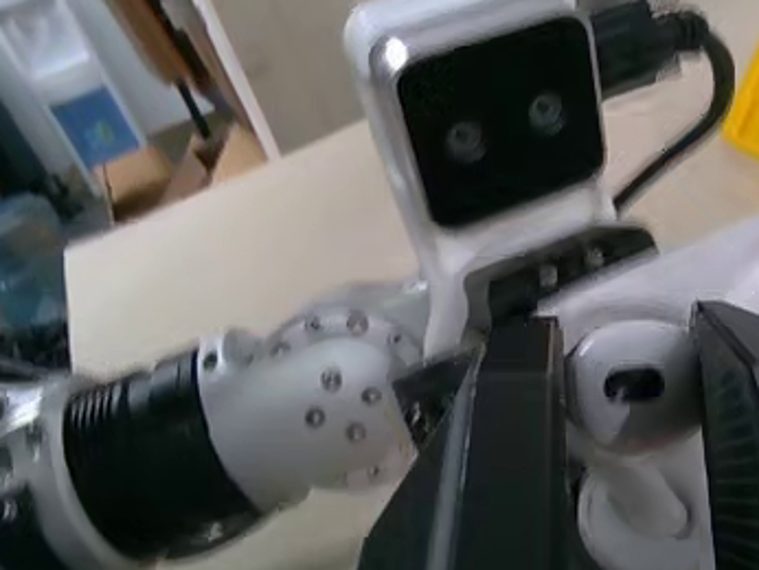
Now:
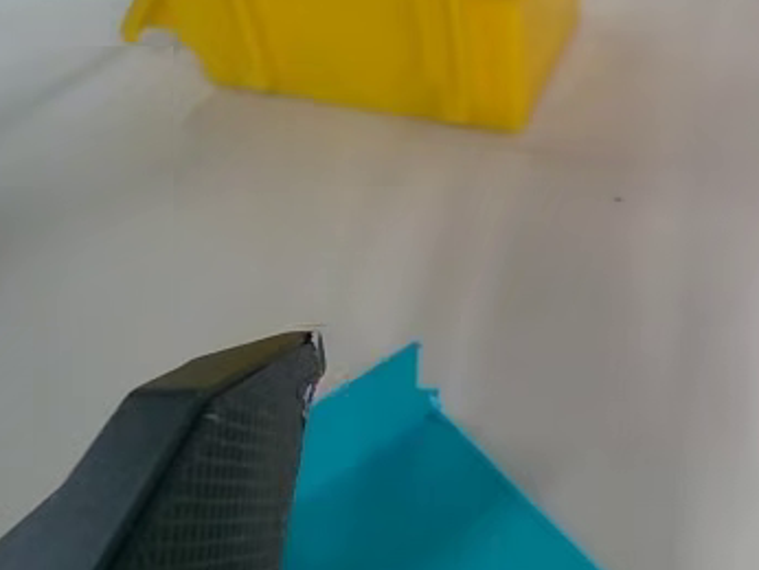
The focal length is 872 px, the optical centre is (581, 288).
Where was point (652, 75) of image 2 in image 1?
out of view
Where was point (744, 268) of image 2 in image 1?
out of view
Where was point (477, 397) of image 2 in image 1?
out of view
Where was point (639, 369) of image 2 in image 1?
out of view
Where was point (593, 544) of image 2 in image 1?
out of view
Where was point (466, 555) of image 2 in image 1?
out of view
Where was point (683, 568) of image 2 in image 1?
out of view
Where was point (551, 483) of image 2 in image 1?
out of view
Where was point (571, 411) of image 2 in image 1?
out of view
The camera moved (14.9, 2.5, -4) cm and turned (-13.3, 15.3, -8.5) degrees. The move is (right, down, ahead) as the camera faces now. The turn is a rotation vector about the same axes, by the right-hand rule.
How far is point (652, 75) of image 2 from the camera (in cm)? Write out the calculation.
Match in image 1: out of view, so can't triangulate
Depth by eye ≈ 40.4 cm
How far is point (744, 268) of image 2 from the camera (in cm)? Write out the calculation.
Match in image 1: out of view, so can't triangulate
Depth by eye ≈ 31.4 cm
